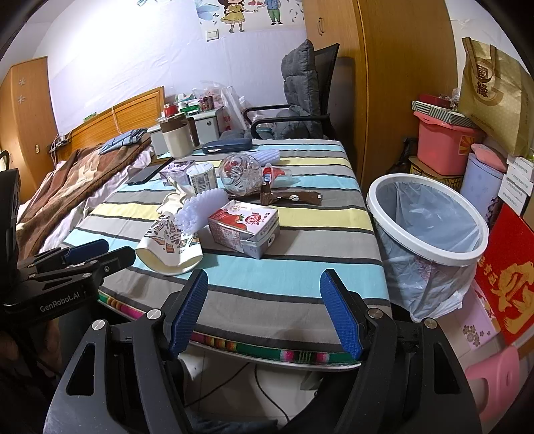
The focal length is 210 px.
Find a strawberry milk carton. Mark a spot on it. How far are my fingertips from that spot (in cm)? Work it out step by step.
Where the fingertips would meet: pixel (262, 277), depth ~ 12.9 cm
Strawberry milk carton: pixel (245, 224), depth ~ 22.0 cm
Ahead = object depth - fingertip depth = 22.0 - 12.9 = 9.1 cm
Right of the fingertips ~ -1.8 cm
Down from the fingertips ~ -3.3 cm
Straight-line distance = sqrt(ahead**2 + right**2 + down**2) = sqrt(9.1**2 + (-1.8)**2 + (-3.3)**2) = 9.8 cm
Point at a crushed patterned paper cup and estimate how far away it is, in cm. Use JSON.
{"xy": [168, 245], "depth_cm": 21.8}
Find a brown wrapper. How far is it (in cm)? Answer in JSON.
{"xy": [290, 199], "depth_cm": 29.7}
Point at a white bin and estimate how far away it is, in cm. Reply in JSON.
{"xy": [427, 227], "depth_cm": 33.4}
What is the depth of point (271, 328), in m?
0.155
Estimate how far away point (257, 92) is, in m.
1.197
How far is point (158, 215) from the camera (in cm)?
32.6
